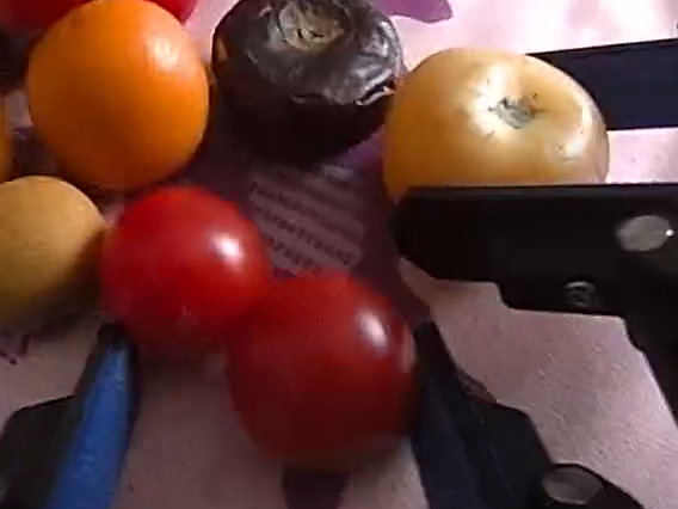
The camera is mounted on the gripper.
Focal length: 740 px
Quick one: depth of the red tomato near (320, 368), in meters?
The red tomato near (320, 368) sits about 0.10 meters away.
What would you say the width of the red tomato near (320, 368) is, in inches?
It measures about 1 inch.
